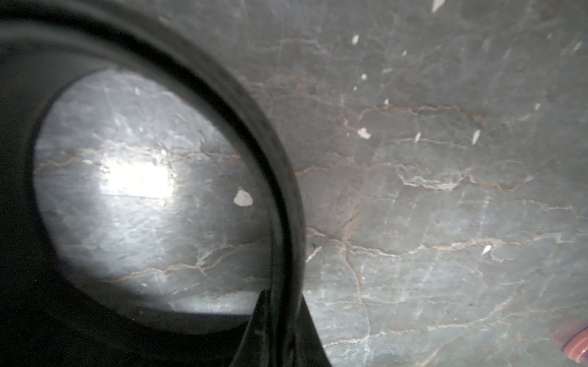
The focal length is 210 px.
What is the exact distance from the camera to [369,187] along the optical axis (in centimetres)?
9.4

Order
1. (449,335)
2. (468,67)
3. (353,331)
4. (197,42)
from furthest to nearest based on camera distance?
(449,335)
(353,331)
(468,67)
(197,42)

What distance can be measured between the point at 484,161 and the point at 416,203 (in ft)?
0.129

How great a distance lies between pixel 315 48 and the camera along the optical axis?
0.069 meters

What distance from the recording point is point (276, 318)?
0.247ft

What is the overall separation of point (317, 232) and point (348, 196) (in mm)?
21

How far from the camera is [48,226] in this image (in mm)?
72

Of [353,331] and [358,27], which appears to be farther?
[353,331]

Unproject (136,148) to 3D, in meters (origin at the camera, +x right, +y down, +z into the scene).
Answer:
(-0.049, -0.011, 0.069)

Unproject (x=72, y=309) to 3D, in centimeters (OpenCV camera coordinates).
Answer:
(-9.4, 5.2, 9.1)

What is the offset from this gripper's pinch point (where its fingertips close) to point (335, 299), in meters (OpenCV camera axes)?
(0.029, 0.011, 0.023)

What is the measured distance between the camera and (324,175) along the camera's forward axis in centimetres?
8.7

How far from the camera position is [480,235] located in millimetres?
125

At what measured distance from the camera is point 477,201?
0.113 meters

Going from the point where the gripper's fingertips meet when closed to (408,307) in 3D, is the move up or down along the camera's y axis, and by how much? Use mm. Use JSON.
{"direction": "down", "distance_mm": 26}

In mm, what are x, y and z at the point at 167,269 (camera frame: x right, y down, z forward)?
(-50, 34, 88)

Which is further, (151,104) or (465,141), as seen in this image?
(465,141)

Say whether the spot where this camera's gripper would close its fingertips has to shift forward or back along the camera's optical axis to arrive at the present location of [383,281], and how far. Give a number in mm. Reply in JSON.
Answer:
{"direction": "forward", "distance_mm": 26}

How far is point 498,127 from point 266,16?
0.114m

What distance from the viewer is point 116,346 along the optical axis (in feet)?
0.321

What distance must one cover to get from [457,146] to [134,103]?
131 millimetres

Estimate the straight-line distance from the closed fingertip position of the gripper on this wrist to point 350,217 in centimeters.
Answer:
4.7

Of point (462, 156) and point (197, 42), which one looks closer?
point (197, 42)

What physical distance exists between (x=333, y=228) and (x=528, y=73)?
10.5cm

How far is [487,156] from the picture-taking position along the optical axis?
10.2 centimetres

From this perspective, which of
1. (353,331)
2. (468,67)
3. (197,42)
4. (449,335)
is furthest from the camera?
(449,335)

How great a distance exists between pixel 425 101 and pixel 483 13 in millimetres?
32
